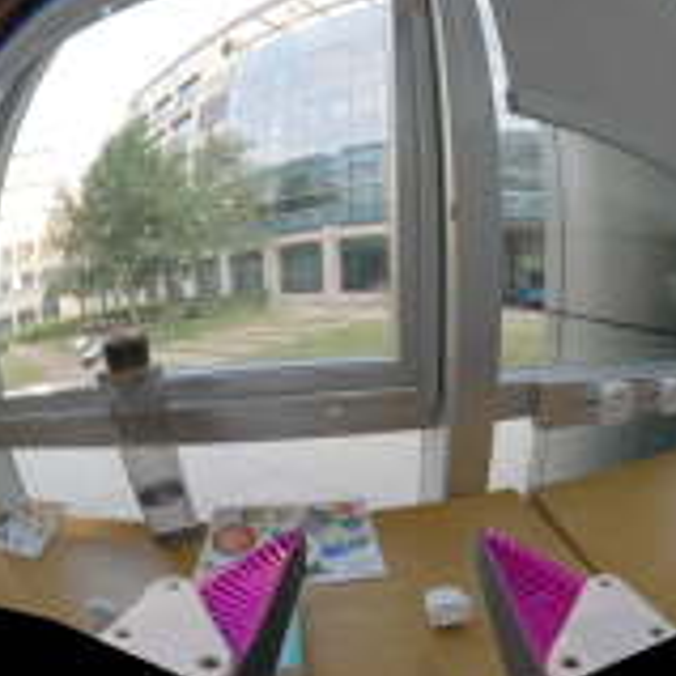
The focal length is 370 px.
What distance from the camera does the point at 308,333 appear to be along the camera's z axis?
0.530 meters

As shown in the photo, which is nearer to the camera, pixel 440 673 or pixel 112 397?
pixel 440 673

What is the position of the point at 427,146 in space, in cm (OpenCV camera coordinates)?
(10.7, -25.6, 43.3)

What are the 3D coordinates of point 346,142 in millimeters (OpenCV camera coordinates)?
(4, -286, 487)

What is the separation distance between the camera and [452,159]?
0.386m

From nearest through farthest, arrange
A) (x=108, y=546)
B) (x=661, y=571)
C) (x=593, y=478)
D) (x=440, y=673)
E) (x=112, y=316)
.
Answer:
(x=440, y=673), (x=661, y=571), (x=108, y=546), (x=593, y=478), (x=112, y=316)

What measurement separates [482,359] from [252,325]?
12.40 inches

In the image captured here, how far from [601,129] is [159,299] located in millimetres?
688

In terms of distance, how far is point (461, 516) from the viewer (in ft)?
1.343

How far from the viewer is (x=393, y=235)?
1.605 ft

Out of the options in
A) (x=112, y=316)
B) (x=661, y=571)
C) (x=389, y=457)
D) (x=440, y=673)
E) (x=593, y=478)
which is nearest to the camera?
(x=440, y=673)

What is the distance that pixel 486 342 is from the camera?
424 mm

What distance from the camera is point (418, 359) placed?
1.615 ft

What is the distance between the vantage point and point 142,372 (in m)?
0.359

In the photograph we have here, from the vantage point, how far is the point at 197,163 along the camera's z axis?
0.485m

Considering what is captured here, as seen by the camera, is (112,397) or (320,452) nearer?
(112,397)

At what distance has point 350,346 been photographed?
0.532m

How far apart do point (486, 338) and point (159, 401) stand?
1.258ft

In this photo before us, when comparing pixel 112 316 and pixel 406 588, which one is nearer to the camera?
pixel 406 588

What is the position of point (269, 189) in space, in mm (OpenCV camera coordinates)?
(-101, -215, 498)

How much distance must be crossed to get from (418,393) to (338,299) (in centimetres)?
17.2

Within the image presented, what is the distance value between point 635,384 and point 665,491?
208mm

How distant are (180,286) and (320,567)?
420 millimetres
